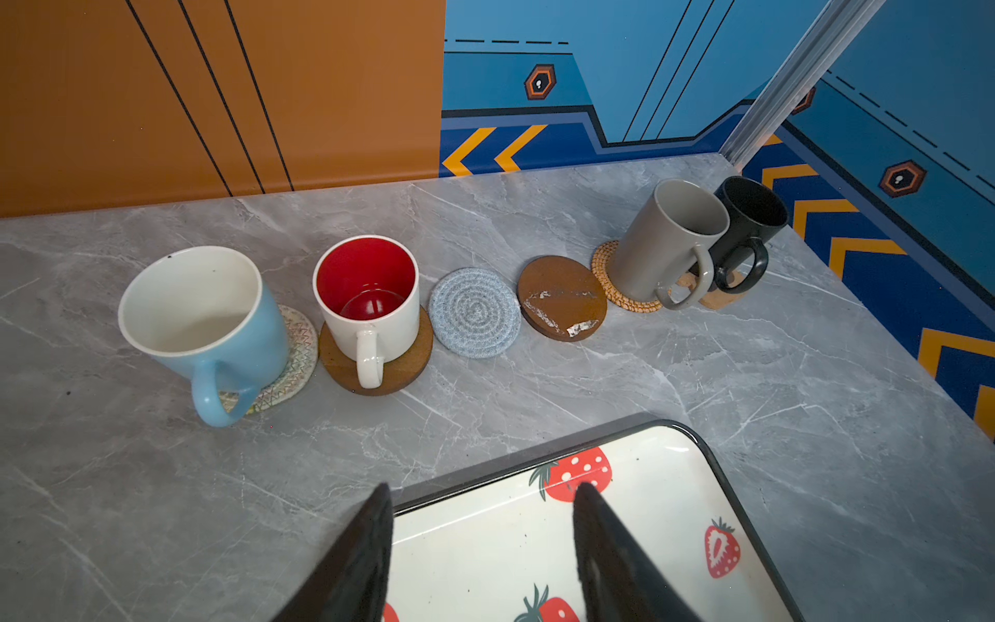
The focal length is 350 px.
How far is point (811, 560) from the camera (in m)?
0.317
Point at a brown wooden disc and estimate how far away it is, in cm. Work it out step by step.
Position in the image: (561, 294)
Opposite edges: (527, 264), (594, 331)
Size in the image = √((594 − 527)² + (331 − 264)²) = 95 px
Physical size ≈ 10.8 cm
Distance from the camera = focal length × physical size ÷ size in the image = 350 × 10.8 ÷ 95 = 39.8 cm
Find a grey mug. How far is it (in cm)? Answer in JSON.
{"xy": [689, 210], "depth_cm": 39.2}
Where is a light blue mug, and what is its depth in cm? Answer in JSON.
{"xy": [198, 312], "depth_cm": 28.3}
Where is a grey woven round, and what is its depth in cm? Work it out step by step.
Position in the image: (474, 314)
Opposite edges: (462, 269), (488, 357)
Size in the image = √((488 − 462)² + (357 − 269)²) = 92 px
Physical size ≈ 10.7 cm
Distance from the camera = focal length × physical size ÷ size in the image = 350 × 10.7 ÷ 92 = 40.7 cm
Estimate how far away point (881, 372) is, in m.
0.443
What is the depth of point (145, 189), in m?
0.415
